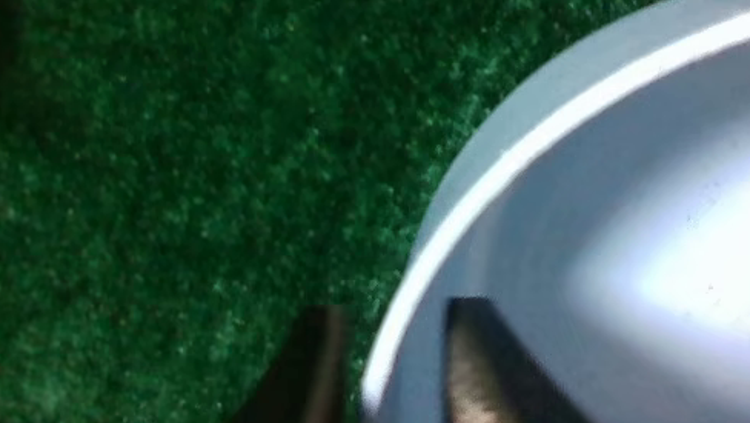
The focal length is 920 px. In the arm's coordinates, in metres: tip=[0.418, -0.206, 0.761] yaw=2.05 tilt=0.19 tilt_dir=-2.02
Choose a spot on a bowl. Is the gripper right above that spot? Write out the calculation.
Bowl: pixel (663, 226)
Spot straight below the gripper: (402, 266)
Gap right in the image ≈ 0.040 m
Gap up in the image ≈ 0.012 m
Image right, in the arm's axes = (cos(yaw), sin(yaw)) = (cos(2.05), sin(2.05)) = (-0.461, 0.887)
Image up, in the arm's axes = (-sin(yaw), cos(yaw)) = (-0.887, -0.461)
Move = gap right · image right + gap up · image up = 0.040 · (-0.461, 0.887) + 0.012 · (-0.887, -0.461) = (-0.029, 0.030) m
Target = tip + move = (0.418, -0.206) + (-0.029, 0.030) = (0.389, -0.176) m
Length of the move = √((-0.029)² + 0.030²) = 0.042 m
Lined up (within 0.02 m)? 0.042 ≥ 0.02, so no
